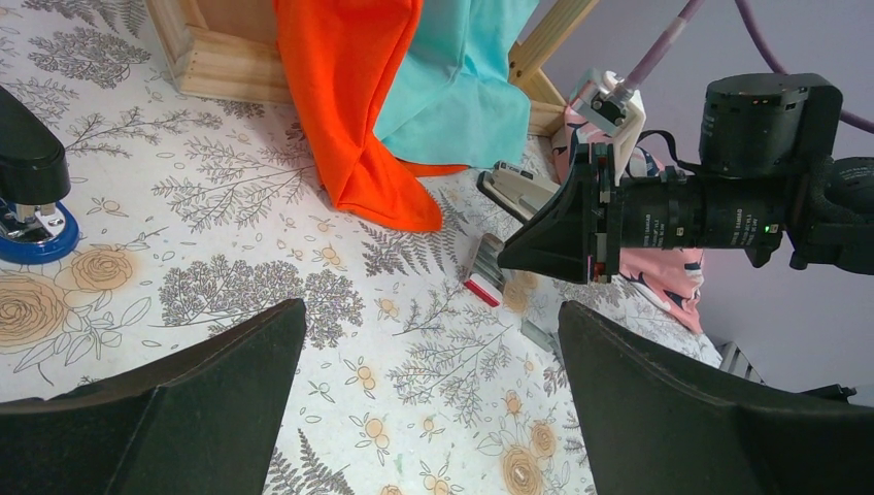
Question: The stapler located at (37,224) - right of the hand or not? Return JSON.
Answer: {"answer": false}

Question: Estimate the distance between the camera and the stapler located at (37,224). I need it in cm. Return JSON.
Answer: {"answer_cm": 22}

